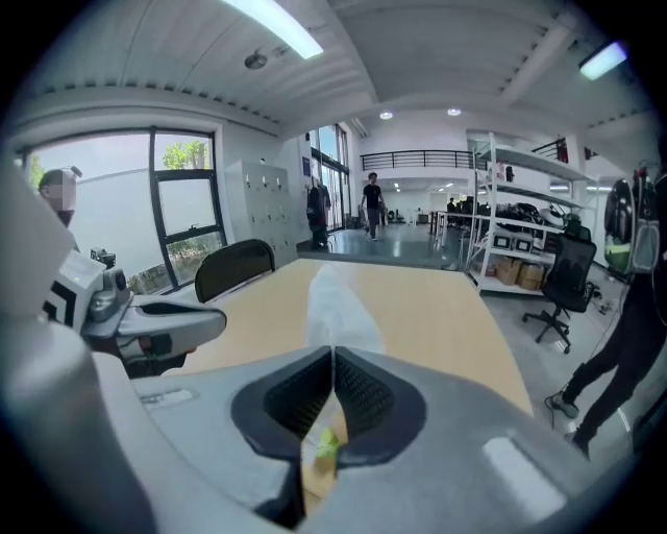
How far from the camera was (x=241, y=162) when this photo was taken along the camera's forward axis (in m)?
1.459

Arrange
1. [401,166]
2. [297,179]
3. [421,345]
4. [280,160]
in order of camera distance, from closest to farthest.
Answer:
[421,345]
[280,160]
[297,179]
[401,166]

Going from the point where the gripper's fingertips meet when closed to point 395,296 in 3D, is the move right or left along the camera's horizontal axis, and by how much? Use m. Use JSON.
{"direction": "right", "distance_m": 0.223}

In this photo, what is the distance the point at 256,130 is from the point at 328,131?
313.3 centimetres

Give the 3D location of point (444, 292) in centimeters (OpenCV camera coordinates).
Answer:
(41.4, 9.4, 52.5)

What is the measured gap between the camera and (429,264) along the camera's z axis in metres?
2.118

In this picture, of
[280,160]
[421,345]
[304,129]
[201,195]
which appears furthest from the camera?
[280,160]

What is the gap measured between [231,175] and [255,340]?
2092 mm

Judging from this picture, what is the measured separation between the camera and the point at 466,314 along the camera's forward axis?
0.391 metres

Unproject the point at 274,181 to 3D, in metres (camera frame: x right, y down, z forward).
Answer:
(-0.847, -1.200, 1.961)

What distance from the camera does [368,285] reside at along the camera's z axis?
644mm

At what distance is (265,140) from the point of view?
205.4cm

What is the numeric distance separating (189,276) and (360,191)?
5.376m

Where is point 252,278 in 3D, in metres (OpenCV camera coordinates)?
(-0.415, 0.056, 0.737)

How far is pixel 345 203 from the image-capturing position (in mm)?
5272

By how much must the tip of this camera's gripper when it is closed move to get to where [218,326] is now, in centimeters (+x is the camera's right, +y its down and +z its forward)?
(-12.1, 1.2, 3.7)

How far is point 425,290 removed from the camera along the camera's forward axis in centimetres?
55.6

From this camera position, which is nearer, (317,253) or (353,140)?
(317,253)

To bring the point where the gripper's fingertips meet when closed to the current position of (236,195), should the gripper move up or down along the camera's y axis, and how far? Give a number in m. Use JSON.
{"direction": "up", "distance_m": 0.949}

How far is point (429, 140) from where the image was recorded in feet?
12.521

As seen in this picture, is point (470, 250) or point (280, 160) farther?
point (280, 160)

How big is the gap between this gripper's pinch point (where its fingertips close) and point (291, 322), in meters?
0.382

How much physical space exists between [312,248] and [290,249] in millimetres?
706

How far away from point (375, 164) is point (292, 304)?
230.64 inches

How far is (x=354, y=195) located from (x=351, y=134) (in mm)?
2259

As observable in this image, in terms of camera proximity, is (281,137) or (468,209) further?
(468,209)

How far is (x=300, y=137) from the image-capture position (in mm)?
2770
